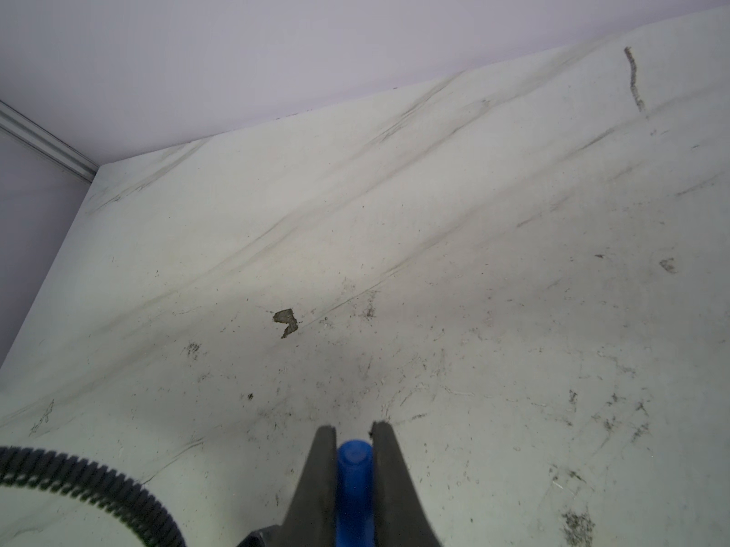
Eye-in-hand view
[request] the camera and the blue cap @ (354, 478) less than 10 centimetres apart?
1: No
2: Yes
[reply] 2
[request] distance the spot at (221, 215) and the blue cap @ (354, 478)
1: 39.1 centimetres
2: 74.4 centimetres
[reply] 1
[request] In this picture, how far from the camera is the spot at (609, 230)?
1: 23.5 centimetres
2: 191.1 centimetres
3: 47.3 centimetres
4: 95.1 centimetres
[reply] 1
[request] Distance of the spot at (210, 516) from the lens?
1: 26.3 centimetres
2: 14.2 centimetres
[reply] 1
